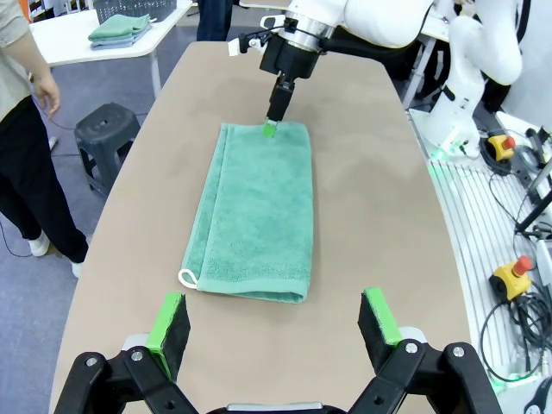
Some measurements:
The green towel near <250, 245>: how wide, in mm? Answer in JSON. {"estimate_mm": 178}
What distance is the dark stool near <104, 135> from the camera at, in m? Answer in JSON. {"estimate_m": 1.230}
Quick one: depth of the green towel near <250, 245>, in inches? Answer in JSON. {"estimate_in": 17.7}
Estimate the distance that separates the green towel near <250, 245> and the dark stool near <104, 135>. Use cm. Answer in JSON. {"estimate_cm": 113.5}
